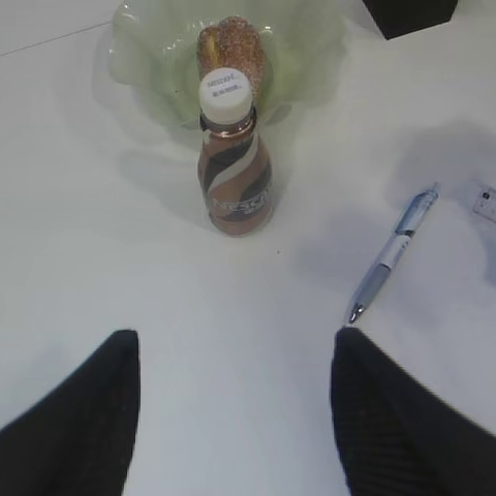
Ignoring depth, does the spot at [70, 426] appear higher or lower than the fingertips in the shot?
The spot at [70, 426] is lower in the shot.
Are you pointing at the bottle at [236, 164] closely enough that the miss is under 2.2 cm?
Yes.
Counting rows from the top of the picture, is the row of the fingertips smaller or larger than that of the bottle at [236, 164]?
The row number is larger for the fingertips.
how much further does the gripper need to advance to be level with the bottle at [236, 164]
The bottle at [236, 164] is 23.9 cm ahead.
